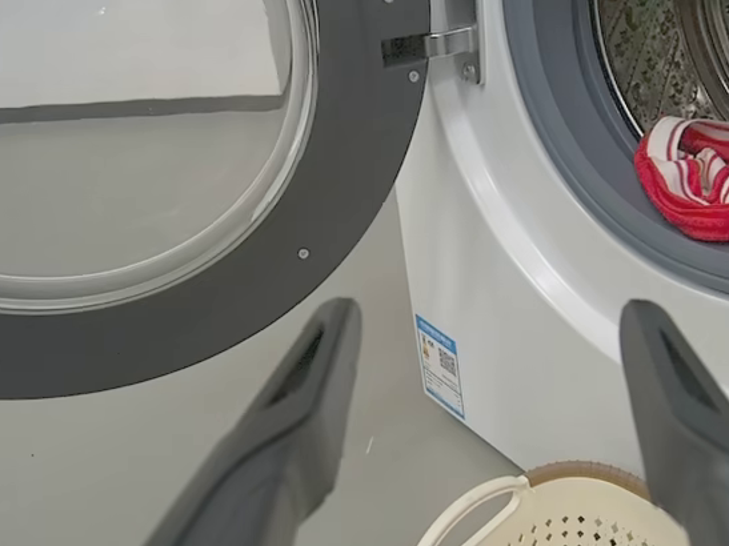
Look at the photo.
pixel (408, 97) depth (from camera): 48 centimeters
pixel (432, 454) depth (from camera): 73 centimeters
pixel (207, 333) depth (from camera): 49 centimeters
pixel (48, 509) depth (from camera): 76 centimeters
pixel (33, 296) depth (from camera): 43 centimeters
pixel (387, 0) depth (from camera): 44 centimeters
